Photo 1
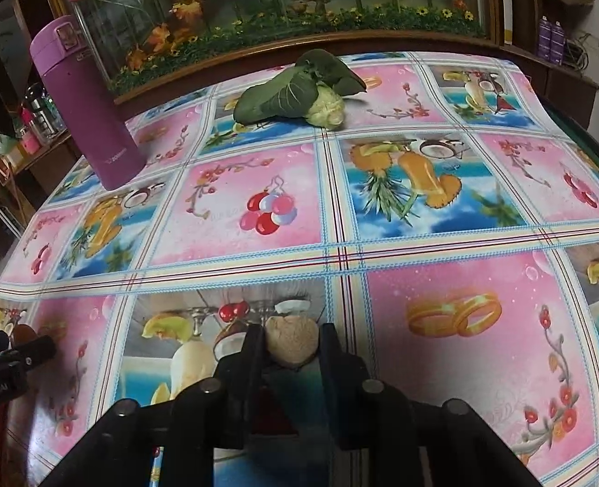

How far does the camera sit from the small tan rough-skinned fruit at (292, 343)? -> 4.5 in
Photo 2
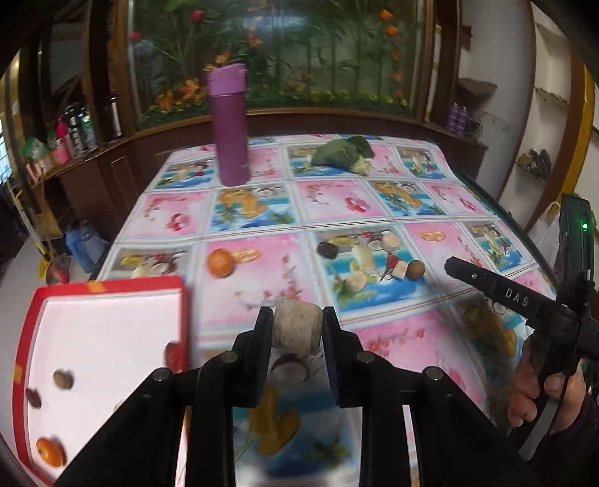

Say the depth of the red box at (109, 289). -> 7.8 in
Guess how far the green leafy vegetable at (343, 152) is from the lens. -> 17.2 in
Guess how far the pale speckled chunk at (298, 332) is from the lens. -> 4.5 in
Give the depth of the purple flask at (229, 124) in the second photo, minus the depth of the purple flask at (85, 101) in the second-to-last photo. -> 4.7 in
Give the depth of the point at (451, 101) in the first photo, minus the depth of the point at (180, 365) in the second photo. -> 4.8 in
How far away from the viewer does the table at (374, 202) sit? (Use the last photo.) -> 14.7 in
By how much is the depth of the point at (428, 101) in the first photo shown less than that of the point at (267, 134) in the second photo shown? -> 33.8 in
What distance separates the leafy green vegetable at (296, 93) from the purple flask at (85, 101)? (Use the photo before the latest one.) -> 8.8 in
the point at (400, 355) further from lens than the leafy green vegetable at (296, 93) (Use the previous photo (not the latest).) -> No
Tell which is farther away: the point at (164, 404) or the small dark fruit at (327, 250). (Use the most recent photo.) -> The small dark fruit at (327, 250)
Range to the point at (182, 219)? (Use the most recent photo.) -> 13.1 in
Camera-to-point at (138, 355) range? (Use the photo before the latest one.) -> 5.3 in
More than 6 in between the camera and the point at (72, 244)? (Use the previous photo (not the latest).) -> Yes
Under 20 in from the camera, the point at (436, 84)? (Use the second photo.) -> No
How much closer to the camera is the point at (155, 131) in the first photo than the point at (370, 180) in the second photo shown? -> 3.4 in
